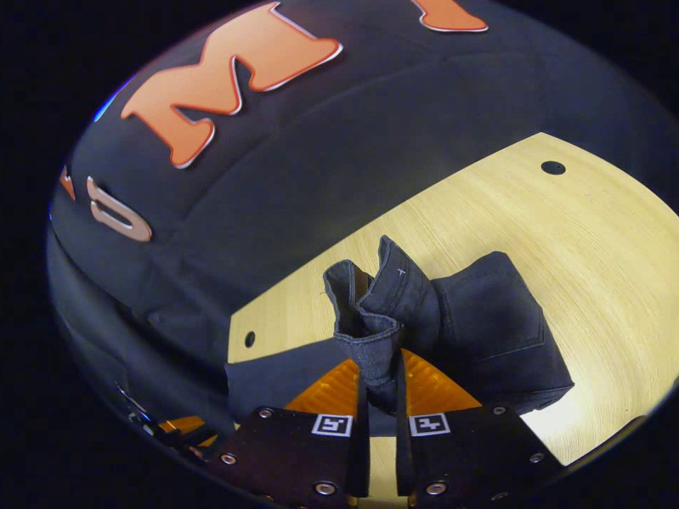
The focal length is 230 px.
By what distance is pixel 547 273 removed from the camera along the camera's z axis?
7.82 inches

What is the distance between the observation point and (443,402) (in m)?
0.069

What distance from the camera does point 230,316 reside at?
0.719m

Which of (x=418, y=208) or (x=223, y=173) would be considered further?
(x=418, y=208)

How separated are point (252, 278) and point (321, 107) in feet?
1.587

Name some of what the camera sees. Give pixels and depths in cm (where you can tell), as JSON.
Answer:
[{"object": "jeans", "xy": [496, 331]}, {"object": "bunched waist", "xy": [377, 303], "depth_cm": 14.8}, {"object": "flat leg", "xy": [278, 374]}]

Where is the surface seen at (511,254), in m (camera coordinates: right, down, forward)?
(0.240, -0.001, 0.251)

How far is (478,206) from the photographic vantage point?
0.336 metres

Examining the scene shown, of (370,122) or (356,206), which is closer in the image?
(370,122)

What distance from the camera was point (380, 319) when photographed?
0.132 meters

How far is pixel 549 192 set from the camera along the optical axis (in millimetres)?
252

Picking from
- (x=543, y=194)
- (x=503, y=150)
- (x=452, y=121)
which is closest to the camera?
(x=543, y=194)

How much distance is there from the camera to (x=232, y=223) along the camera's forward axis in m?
0.421

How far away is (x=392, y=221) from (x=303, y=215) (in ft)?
0.587

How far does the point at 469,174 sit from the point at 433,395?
1.565 ft

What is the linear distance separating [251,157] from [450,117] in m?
0.356

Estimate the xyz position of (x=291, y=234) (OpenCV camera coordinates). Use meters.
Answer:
(-0.103, -0.049, 0.473)

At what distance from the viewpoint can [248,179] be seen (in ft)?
1.168
